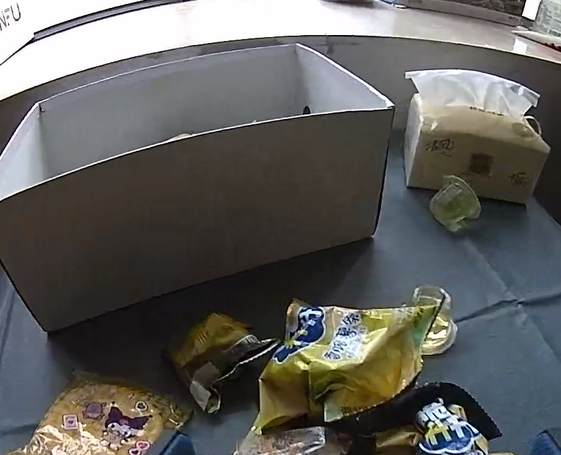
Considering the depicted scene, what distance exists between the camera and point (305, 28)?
18.11 inches

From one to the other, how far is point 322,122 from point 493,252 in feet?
0.635

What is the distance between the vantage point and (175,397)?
0.771 feet

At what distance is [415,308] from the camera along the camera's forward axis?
0.212 meters

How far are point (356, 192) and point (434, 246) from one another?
89mm

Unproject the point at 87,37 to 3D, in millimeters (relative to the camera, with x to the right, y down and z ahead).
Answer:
(-346, -342, 597)

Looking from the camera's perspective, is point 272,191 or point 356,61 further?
point 356,61

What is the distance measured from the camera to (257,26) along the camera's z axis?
0.479 meters

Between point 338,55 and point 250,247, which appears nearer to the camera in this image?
point 250,247

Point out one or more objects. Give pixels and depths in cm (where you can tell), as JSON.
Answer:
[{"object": "small clear cup", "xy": [456, 201]}, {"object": "white open-topped box", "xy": [188, 201], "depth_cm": 26.4}, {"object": "desk", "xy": [539, 320], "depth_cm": 26.3}, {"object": "tissue pack", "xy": [473, 148], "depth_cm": 35.8}]

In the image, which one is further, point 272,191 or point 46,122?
point 46,122

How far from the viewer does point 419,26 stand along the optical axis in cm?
52.5

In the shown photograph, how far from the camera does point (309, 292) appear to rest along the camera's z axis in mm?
297

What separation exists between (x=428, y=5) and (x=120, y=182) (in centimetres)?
71.7

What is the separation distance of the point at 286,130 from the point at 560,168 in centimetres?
58.5

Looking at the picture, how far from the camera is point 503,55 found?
46.3 cm

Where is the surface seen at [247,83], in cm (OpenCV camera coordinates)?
(-4.1, -15.8, 42.7)

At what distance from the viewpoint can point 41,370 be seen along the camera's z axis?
0.255m
